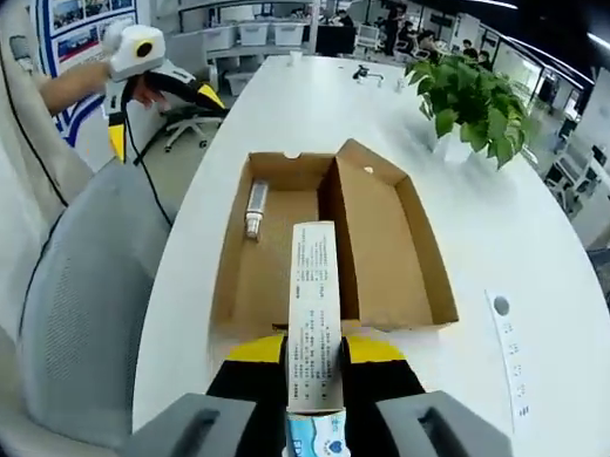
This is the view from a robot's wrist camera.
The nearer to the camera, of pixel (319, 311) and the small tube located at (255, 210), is pixel (319, 311).
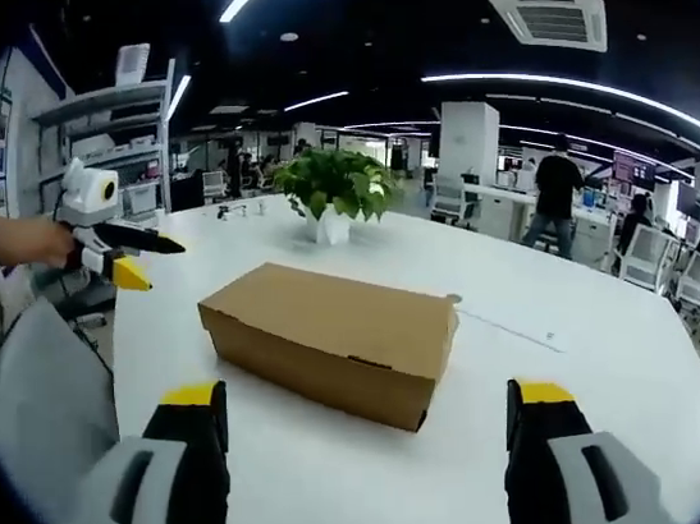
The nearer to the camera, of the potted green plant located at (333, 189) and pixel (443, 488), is pixel (443, 488).
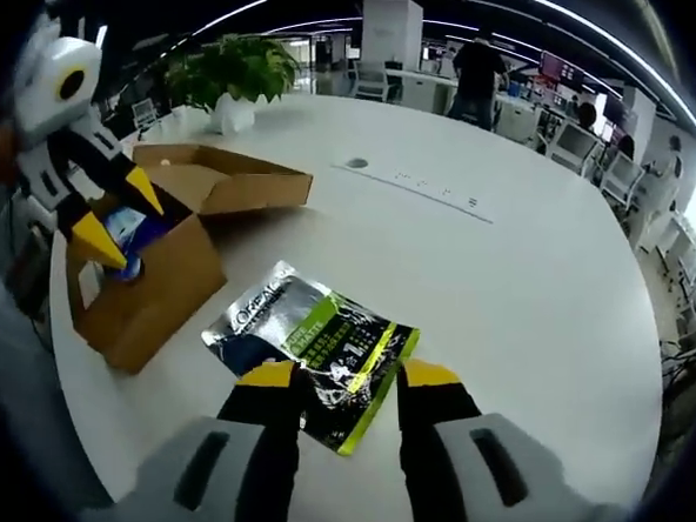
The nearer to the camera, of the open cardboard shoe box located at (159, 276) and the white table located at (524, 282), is the open cardboard shoe box.
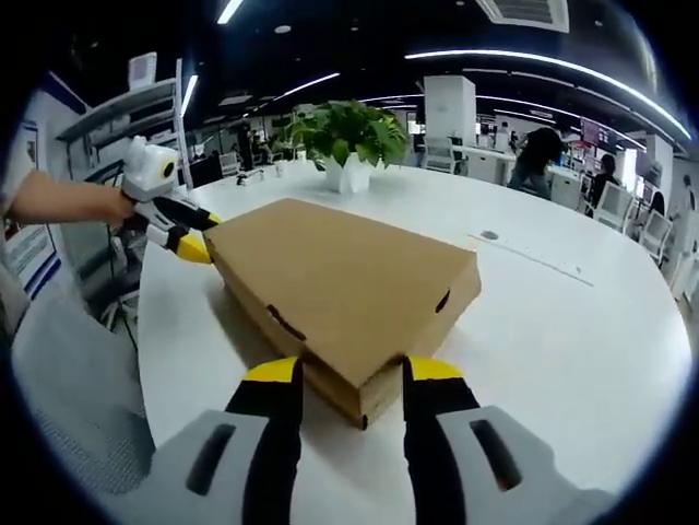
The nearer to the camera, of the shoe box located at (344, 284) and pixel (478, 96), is the shoe box located at (344, 284).
